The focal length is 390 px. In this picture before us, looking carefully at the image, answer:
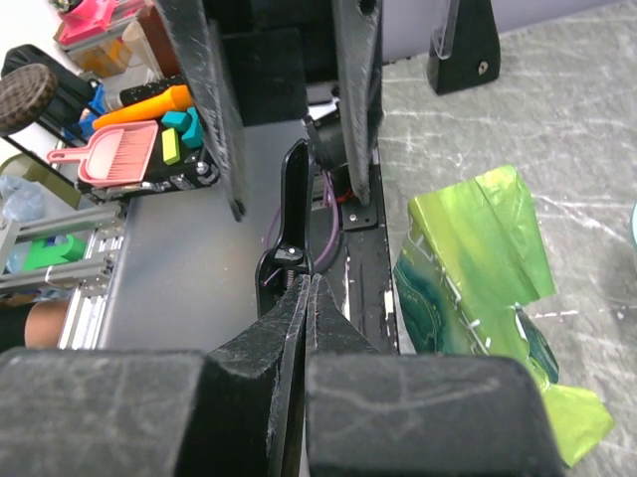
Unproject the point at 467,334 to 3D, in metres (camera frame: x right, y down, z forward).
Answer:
(0.119, 0.082, 0.327)

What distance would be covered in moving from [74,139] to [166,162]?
1.71 meters

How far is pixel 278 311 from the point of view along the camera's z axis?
105mm

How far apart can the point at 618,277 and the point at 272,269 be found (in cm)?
48.2

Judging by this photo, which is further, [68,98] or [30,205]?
[68,98]

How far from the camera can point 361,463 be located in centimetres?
2.9

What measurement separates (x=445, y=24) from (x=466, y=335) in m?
0.48

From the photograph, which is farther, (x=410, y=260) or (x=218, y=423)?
(x=410, y=260)

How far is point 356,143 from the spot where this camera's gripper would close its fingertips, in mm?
61

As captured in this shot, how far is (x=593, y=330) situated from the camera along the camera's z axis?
1.460ft

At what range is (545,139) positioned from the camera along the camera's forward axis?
57.2 cm

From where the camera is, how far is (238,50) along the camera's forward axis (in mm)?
190

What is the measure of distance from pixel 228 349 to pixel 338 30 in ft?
0.46

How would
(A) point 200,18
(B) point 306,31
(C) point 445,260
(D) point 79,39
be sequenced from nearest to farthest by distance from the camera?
1. (A) point 200,18
2. (B) point 306,31
3. (C) point 445,260
4. (D) point 79,39

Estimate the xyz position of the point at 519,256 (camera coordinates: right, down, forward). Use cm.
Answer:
(16.8, 1.8, 33.8)

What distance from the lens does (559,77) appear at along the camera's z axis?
61.4cm

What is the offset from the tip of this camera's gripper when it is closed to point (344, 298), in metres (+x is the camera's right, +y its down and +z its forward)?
(0.032, 0.069, 0.402)

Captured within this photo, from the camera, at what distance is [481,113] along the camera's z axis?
2.060 feet

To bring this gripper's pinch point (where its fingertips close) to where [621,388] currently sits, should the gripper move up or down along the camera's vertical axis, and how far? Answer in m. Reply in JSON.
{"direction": "down", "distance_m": 0.144}

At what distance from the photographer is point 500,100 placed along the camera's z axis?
2.064ft

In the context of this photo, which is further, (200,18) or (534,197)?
(534,197)

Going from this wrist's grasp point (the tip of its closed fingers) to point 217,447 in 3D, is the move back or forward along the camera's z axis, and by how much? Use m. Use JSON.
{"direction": "back", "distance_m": 0.111}

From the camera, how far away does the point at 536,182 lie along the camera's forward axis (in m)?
0.55

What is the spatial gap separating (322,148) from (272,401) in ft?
1.59

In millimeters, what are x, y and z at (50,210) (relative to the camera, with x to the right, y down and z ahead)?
(-1340, -128, 1883)

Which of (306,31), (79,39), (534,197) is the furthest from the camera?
(79,39)

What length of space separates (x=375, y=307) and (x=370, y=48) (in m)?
0.41
